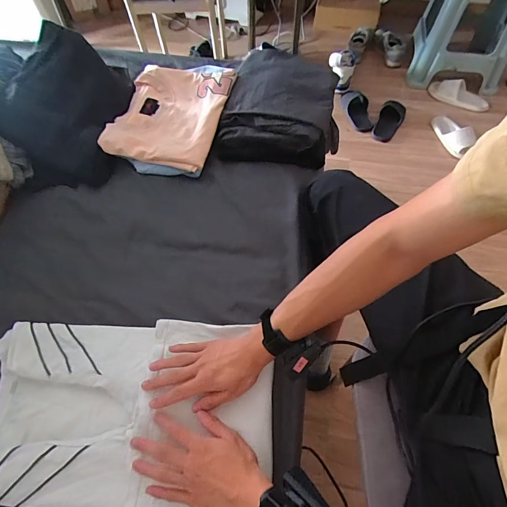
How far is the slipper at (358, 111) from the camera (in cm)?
148.2
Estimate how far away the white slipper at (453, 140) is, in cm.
139.0
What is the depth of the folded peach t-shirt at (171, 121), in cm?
85.3
